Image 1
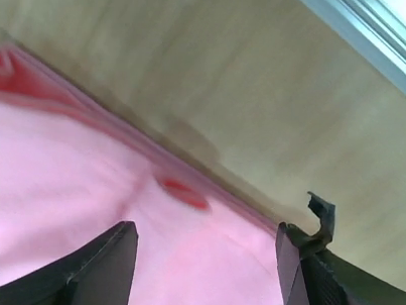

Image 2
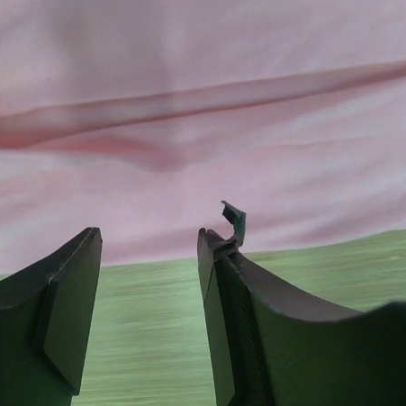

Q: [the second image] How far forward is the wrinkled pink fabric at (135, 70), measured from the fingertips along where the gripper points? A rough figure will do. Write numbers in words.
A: three inches
